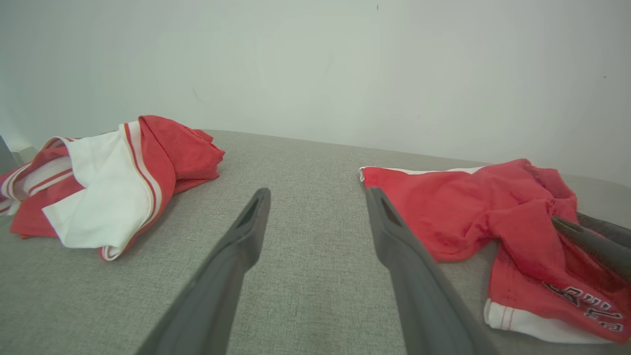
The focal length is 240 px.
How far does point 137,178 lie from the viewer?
22.3cm

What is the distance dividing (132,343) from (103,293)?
0.054m

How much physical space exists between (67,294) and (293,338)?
18.4 cm

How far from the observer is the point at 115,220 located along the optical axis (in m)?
0.195

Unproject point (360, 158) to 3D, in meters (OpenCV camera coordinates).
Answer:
(0.076, -0.051, 0.405)

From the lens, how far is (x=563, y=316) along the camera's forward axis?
17.7cm

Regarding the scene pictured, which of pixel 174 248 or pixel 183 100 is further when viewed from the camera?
pixel 183 100

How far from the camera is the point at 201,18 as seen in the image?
510 mm

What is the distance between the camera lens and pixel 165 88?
59.0 centimetres

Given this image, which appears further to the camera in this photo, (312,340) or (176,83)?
(176,83)

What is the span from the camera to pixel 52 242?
21.5cm

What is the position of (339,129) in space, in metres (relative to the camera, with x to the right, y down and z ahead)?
(0.061, -0.152, 0.619)

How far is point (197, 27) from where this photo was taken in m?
0.519

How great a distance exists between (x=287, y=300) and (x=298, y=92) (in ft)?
1.660

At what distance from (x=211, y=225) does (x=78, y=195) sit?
121 mm

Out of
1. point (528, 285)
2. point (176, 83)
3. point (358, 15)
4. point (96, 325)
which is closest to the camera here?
point (96, 325)

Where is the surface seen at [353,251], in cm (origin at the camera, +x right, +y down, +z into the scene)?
(3.7, 6.2, 23.1)

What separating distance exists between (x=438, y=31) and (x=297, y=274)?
1.883 ft

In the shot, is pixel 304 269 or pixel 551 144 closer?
pixel 304 269

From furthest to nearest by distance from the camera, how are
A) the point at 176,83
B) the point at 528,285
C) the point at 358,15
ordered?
the point at 176,83
the point at 358,15
the point at 528,285

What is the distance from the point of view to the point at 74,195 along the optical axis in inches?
8.21

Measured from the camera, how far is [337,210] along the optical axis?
276 mm

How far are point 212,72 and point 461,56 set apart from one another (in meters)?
0.577
